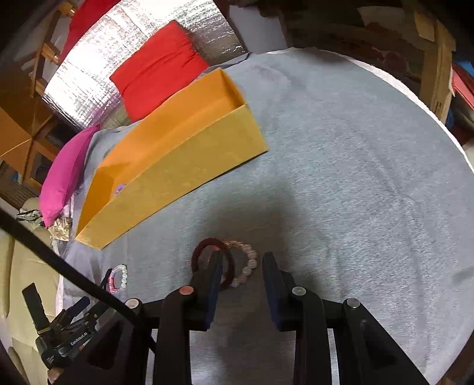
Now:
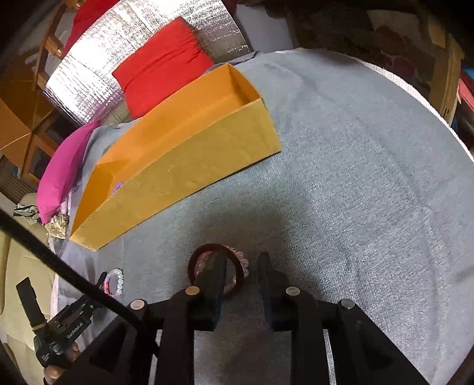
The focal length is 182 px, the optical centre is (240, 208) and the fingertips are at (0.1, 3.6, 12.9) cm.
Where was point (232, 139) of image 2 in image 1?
[222, 142]
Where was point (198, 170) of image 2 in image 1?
[193, 170]
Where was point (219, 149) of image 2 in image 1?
[210, 151]
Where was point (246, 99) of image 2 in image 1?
[237, 102]
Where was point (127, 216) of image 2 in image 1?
[129, 216]
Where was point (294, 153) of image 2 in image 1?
[280, 152]
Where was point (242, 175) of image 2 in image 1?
[233, 174]
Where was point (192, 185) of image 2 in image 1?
[188, 185]
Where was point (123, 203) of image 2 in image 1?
[124, 204]
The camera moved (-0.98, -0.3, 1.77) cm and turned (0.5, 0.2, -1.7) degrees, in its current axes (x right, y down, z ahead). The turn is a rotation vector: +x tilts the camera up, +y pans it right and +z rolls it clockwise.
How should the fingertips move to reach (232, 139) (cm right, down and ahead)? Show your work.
Same point in image 1: (222, 142)
Lens distortion: small
Without the rotation = (222, 142) rotated by (-0.5, -0.2, 1.7) degrees = (223, 143)
Parallax in x = 223 - 232 = -9 px, too small to triangulate
Depth ≈ 14.8 cm
Right of the camera ≈ -0.6 cm
Down from the camera ≈ -5.9 cm
Offset = (right, down, depth) - fingertips = (-0.6, -5.9, 14.8) - (0.1, 3.6, 12.9) = (-0.7, -9.5, 1.9) cm
Would the fingertips close on that exact spot? no
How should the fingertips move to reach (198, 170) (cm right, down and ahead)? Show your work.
Same point in image 1: (193, 170)
Lens distortion: small
Without the rotation = (193, 170) rotated by (-0.5, -0.2, 1.7) degrees = (194, 170)
Parallax in x = 194 - 198 = -4 px, too small to triangulate
Depth ≈ 16.9 cm
Right of the camera ≈ -4.0 cm
Down from the camera ≈ -3.7 cm
Offset = (right, down, depth) - fingertips = (-4.0, -3.7, 16.9) - (0.1, 3.6, 12.9) = (-4.1, -7.3, 4.0) cm
Would the fingertips close on that exact spot? no
